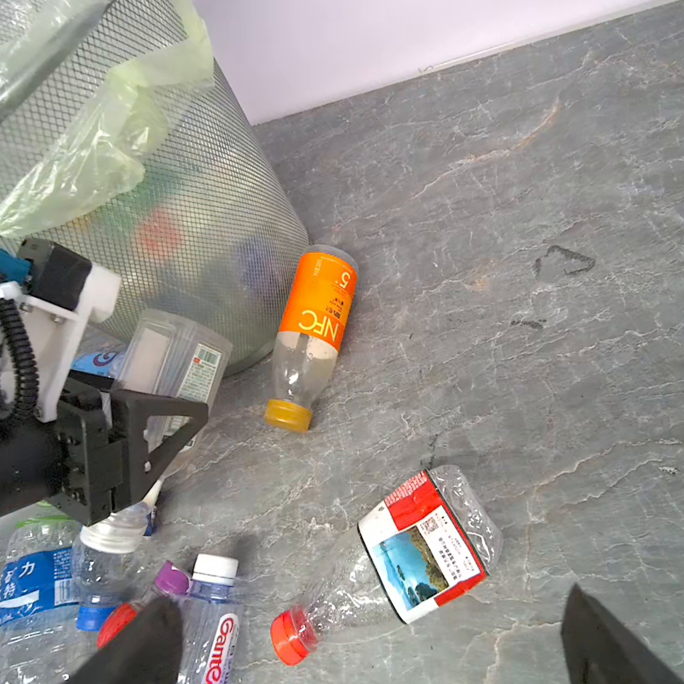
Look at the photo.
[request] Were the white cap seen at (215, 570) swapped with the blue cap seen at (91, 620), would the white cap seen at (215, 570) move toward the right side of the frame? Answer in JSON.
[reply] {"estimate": "no"}
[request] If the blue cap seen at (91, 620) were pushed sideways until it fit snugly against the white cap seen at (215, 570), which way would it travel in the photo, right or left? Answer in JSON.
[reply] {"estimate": "right"}
